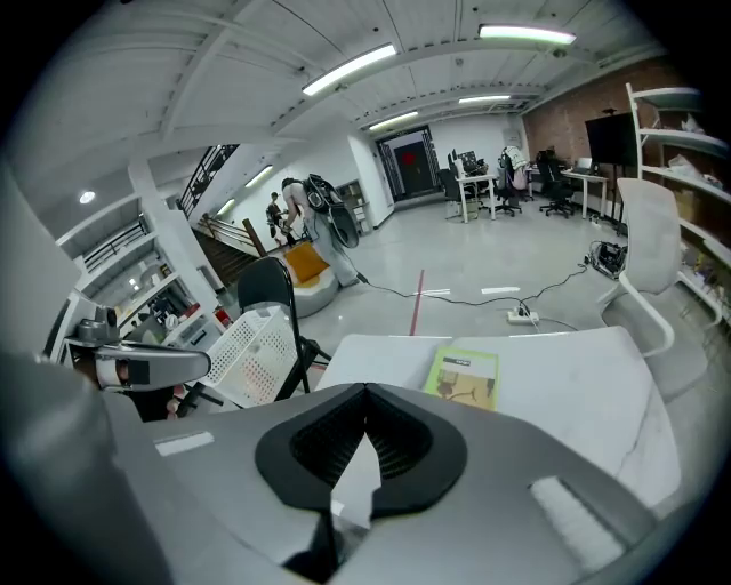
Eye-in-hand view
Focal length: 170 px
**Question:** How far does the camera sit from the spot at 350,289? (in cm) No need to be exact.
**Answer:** Relative to the camera, the spot at 350,289 sits at a depth of 192 centimetres.

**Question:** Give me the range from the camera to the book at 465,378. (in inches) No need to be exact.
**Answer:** Along the camera's viewing axis, the book at 465,378 is 13 inches out.

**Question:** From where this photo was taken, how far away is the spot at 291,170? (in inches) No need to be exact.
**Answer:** The spot at 291,170 appears at a camera distance of 146 inches.

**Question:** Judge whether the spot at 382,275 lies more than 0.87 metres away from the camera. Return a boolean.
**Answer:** True

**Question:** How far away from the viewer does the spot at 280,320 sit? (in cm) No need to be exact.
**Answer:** The spot at 280,320 lies at roughly 58 centimetres from the camera.

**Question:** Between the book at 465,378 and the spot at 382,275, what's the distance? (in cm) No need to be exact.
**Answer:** The estimated distance from the spot at 382,275 to the book at 465,378 is 166 centimetres.

